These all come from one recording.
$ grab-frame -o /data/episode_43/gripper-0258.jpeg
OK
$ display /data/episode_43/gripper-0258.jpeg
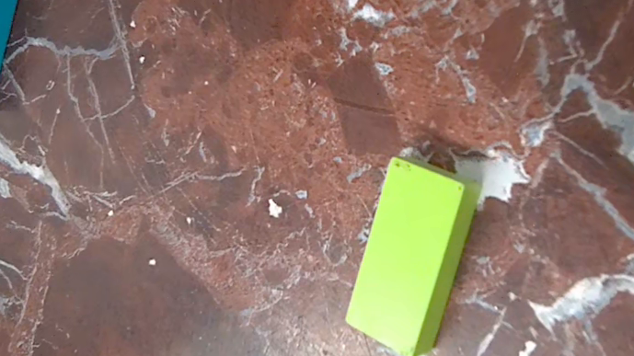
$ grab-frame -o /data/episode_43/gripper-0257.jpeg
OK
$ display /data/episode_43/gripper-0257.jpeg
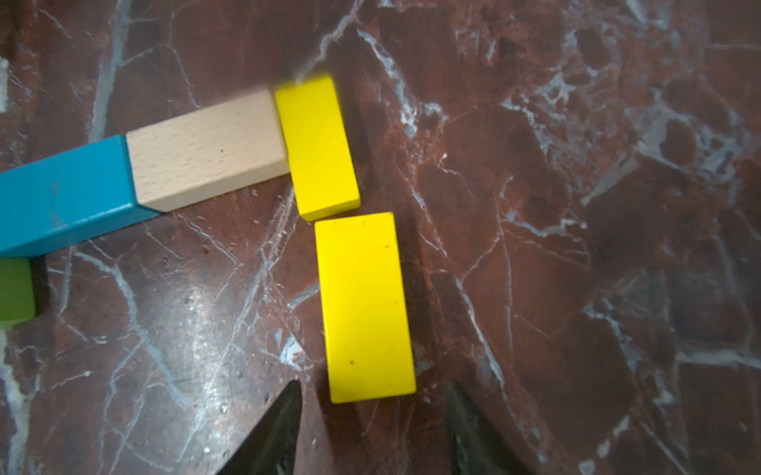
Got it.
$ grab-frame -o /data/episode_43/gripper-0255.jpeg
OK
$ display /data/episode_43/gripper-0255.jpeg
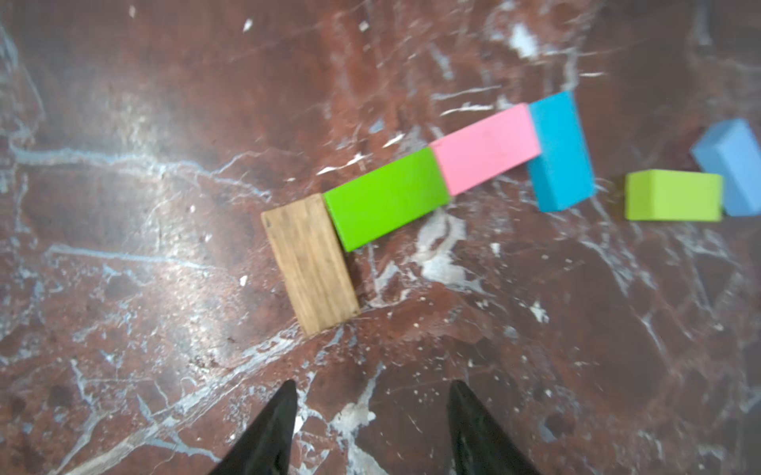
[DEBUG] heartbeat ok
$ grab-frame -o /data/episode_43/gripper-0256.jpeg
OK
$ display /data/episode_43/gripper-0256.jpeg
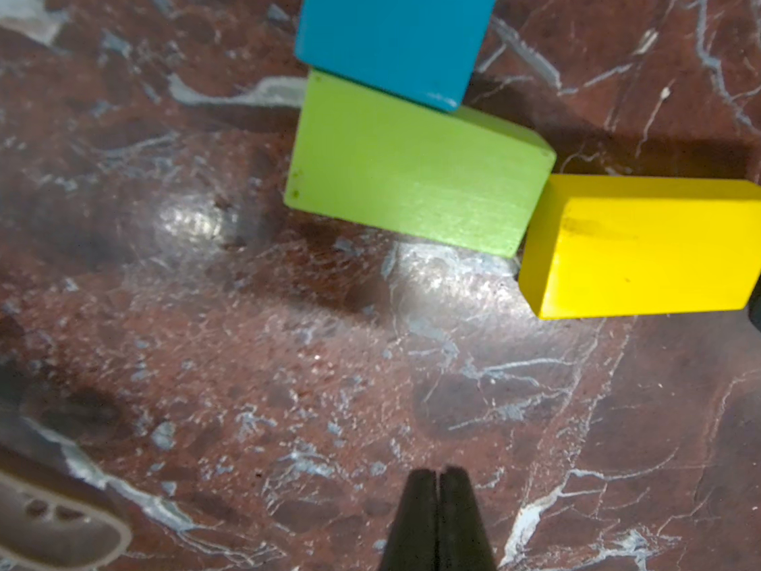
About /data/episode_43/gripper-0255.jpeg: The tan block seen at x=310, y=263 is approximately three centimetres in width.
